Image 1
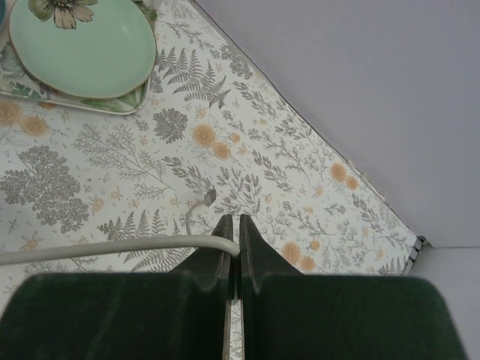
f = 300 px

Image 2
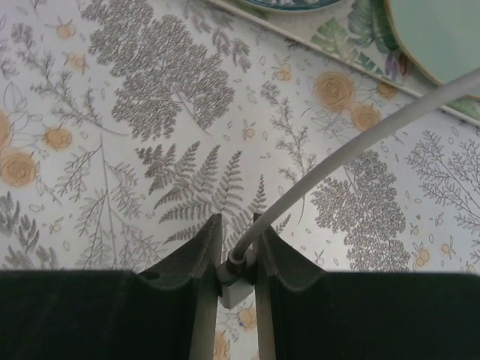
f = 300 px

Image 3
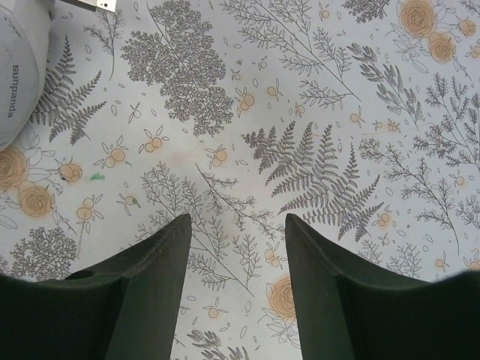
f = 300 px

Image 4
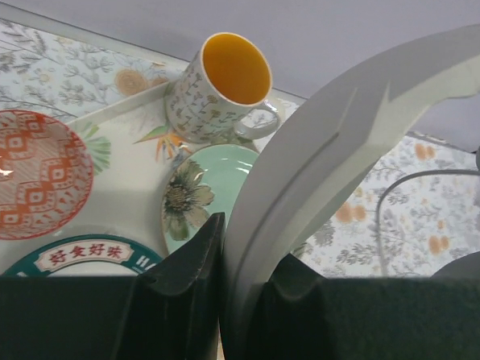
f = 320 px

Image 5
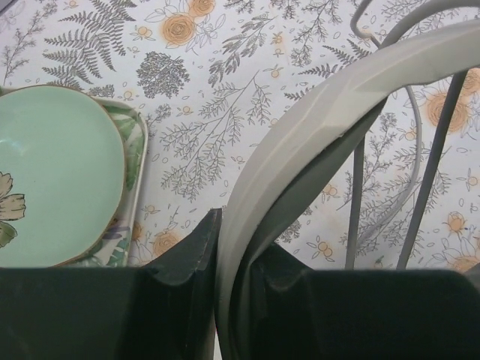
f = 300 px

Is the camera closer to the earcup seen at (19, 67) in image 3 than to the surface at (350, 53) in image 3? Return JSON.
{"answer": true}
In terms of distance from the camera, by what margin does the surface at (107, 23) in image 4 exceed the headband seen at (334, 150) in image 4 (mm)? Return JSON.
{"answer_mm": 330}
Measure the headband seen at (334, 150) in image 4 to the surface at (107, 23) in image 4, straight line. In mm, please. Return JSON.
{"answer_mm": 427}
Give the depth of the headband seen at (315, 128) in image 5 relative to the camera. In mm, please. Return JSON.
{"answer_mm": 79}
